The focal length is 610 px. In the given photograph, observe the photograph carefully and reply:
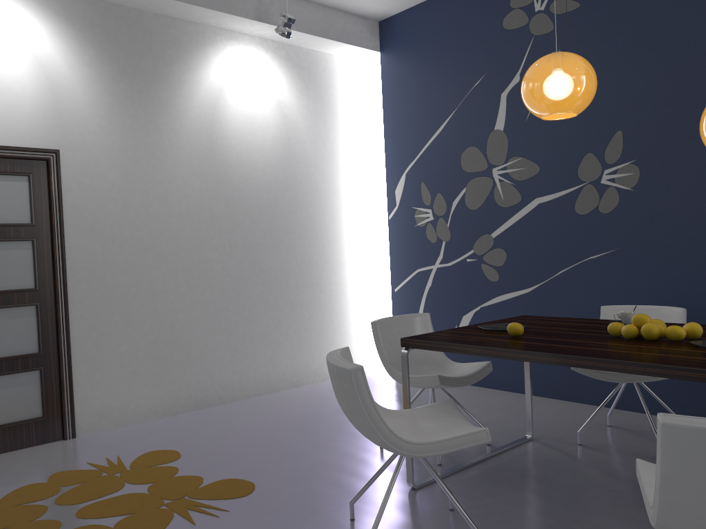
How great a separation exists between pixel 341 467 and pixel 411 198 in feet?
9.88

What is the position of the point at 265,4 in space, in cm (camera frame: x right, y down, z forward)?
(-74, -220, 516)

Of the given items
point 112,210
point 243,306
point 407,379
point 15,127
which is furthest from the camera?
point 243,306

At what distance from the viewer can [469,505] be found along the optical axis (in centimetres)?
292

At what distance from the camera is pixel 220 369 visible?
516 cm

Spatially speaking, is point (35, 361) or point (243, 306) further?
point (243, 306)

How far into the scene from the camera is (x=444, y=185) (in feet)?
18.2

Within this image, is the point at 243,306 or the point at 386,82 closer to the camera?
the point at 243,306

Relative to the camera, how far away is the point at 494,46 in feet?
16.6

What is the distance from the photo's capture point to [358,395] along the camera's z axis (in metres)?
2.33

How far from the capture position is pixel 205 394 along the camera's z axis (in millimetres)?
5064

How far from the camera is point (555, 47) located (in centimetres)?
466

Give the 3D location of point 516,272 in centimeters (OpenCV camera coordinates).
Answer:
(134, 7, 501)

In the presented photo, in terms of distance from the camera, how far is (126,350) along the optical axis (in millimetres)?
4634

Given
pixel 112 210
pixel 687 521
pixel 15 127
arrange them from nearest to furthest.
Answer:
1. pixel 687 521
2. pixel 15 127
3. pixel 112 210

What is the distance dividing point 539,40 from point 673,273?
205cm

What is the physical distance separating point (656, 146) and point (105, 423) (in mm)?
4379

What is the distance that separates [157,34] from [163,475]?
3347 millimetres

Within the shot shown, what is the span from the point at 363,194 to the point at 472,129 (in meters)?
1.45

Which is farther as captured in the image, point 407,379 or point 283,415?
point 283,415

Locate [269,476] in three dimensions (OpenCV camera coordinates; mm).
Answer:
(-470, 1190, 3431)

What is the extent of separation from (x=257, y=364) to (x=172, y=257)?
1.23m

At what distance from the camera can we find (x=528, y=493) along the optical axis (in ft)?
9.92
